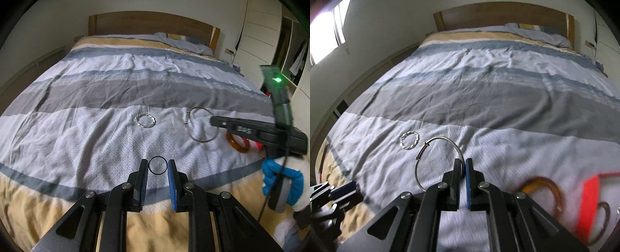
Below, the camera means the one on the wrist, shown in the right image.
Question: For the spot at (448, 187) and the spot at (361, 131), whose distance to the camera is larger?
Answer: The spot at (361, 131)

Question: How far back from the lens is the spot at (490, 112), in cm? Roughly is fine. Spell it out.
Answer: Twenty-one centimetres

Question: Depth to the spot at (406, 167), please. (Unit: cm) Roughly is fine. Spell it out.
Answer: Seventeen centimetres

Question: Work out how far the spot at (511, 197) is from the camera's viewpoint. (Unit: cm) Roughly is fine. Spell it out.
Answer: Seven centimetres

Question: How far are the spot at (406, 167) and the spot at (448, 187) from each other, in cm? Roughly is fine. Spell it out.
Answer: Twelve centimetres

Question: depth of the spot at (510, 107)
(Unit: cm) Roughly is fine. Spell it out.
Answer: Twenty-one centimetres

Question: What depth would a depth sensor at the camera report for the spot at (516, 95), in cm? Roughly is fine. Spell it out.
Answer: Twenty-three centimetres

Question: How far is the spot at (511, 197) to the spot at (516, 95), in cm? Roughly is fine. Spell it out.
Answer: Twenty-two centimetres

